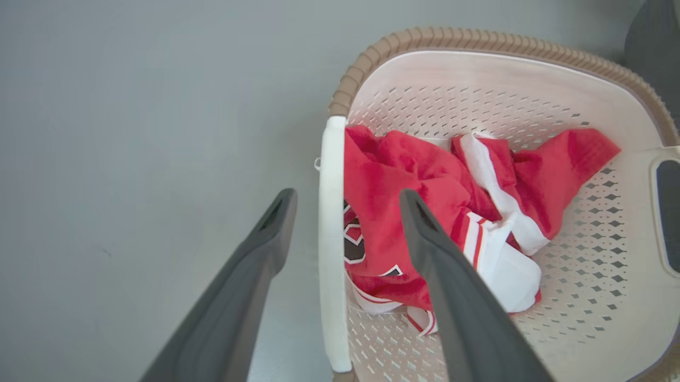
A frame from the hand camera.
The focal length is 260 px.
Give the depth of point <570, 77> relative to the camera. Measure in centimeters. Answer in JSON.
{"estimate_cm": 17.6}
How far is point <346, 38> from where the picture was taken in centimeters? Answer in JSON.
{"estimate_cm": 30.4}
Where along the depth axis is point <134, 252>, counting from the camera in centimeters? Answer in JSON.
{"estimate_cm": 22.7}
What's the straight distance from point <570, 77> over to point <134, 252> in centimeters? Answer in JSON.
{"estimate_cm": 37.5}
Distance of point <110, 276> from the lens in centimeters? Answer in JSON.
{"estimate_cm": 22.0}
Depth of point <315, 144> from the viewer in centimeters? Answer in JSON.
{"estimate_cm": 28.1}
